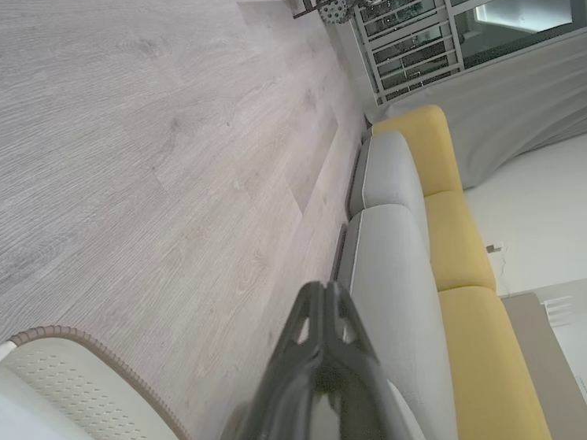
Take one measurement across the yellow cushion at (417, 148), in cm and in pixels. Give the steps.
Real size ≈ 66.0 cm
Endpoints: (405, 113), (434, 193)
Apparent size = √((434 − 405)² + (193 − 113)²) = 85 px
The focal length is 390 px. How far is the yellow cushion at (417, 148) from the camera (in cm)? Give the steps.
Depth = focal length × real size ÷ apparent size = 390 × 66.0 ÷ 85 = 302.8 cm
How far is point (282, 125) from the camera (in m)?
1.493
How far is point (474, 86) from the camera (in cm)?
346.4
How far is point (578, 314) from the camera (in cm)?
240.9
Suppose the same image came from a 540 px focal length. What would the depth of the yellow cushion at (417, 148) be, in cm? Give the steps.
Depth = focal length × real size ÷ apparent size = 540 × 66.0 ÷ 85 = 419.3 cm
